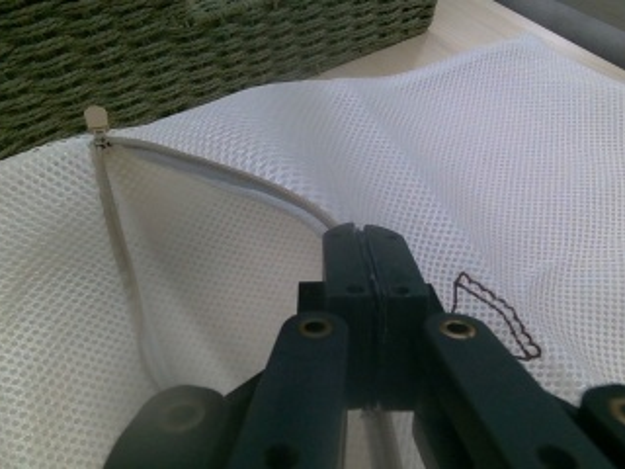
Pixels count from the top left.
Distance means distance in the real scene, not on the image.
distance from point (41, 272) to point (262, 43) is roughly 219 mm
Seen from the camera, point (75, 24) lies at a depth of 237 mm.
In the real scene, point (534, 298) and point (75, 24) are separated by 293 mm, point to point.
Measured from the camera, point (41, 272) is 158 mm away.
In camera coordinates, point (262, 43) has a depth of 304 mm.
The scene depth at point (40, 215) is 161 mm.
